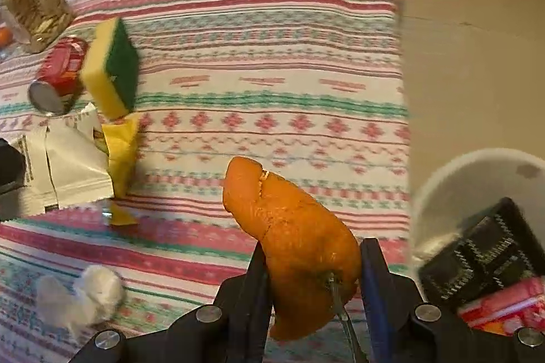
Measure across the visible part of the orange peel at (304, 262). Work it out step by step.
Real size ≈ 5.8 cm
Opposite edges: (273, 172), (326, 324)
Size in the image = √((326 − 273)² + (324 − 172)²) = 161 px
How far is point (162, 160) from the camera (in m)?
0.253
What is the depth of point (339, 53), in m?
0.316
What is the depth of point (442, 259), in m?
0.302
